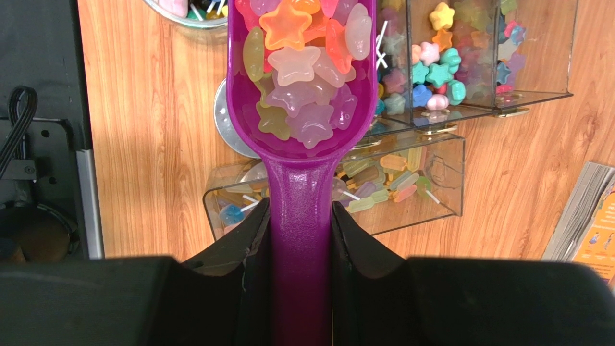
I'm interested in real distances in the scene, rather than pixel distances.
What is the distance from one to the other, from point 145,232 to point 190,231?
0.04 meters

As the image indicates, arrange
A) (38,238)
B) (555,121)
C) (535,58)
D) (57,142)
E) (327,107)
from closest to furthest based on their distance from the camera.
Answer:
(327,107) → (38,238) → (57,142) → (535,58) → (555,121)

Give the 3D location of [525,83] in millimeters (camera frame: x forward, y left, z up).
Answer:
(345, -250, 100)

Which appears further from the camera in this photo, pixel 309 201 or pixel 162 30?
pixel 162 30

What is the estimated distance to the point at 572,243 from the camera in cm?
40.1

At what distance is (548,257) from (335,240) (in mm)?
473

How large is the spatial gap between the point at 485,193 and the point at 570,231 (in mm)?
140

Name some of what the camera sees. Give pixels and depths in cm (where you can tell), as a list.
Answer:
- jar (190, 11)
- purple scoop (297, 146): 10.0 cm

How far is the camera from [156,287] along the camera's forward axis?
0.116 feet

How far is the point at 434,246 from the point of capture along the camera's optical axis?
1.256 ft

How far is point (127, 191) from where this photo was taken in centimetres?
28.7

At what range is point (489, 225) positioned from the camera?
1.289ft

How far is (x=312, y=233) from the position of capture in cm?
10.4

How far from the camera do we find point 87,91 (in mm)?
257

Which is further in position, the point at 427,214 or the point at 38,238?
the point at 427,214

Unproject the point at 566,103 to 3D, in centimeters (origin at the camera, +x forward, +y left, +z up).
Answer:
(36.5, -31.3, 8.2)

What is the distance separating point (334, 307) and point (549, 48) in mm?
398

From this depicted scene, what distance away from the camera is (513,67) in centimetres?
31.5
